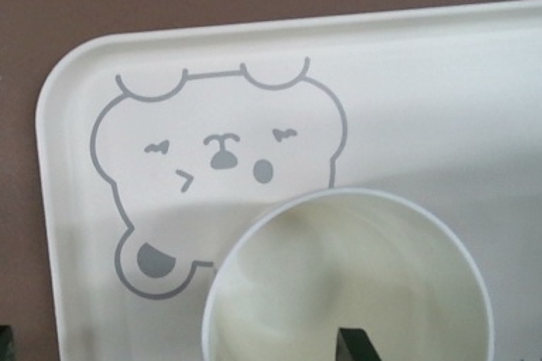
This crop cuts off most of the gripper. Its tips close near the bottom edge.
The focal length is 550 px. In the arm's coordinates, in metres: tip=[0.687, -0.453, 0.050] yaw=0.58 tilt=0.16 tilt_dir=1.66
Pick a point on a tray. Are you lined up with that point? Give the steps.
Tray: at (504, 116)
Going straight down, the gripper lands at: (173, 314)
Offset right in the image ≈ 0.141 m
Offset up in the image ≈ 0.078 m
Image right, in the arm's axes = (cos(yaw), sin(yaw)) = (cos(0.58), sin(0.58)) = (0.836, 0.548)
Image up, in the arm's axes = (-sin(yaw), cos(yaw)) = (-0.548, 0.836)
Move = offset right × image right + offset up × image up = 0.141 × (0.836, 0.548) + 0.078 × (-0.548, 0.836) = (0.075, 0.142) m
Target = tip + move = (0.687, -0.453) + (0.075, 0.142) = (0.762, -0.311) m
Distance to move = √(0.075² + 0.142²) = 0.161 m
Lined up (within 0.02 m)? 0.161 ≥ 0.02, so no
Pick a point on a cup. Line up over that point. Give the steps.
Cup: at (343, 257)
Going straight down, the gripper lands at: (173, 314)
Offset right in the image ≈ 0.069 m
Offset up in the image ≈ 0.020 m
Image right, in the arm's axes = (cos(yaw), sin(yaw)) = (cos(0.58), sin(0.58)) = (0.836, 0.548)
Image up, in the arm's axes = (-sin(yaw), cos(yaw)) = (-0.548, 0.836)
Move = offset right × image right + offset up × image up = 0.069 × (0.836, 0.548) + 0.020 × (-0.548, 0.836) = (0.047, 0.055) m
Target = tip + move = (0.687, -0.453) + (0.047, 0.055) = (0.734, -0.398) m
Distance to move = √(0.047² + 0.055²) = 0.072 m
Already lined up (within 0.02 m)? 0.072 ≥ 0.02, so no
